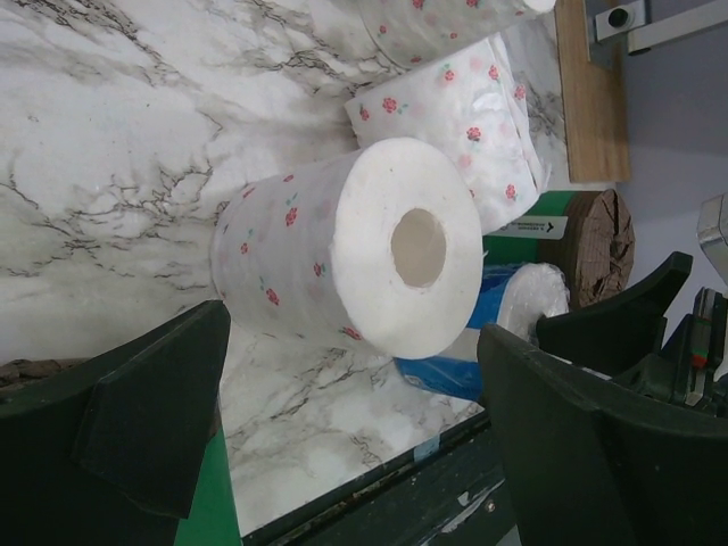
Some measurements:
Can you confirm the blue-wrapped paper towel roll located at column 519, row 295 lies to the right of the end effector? Yes.
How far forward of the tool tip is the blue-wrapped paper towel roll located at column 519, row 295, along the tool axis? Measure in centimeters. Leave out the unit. 10.2
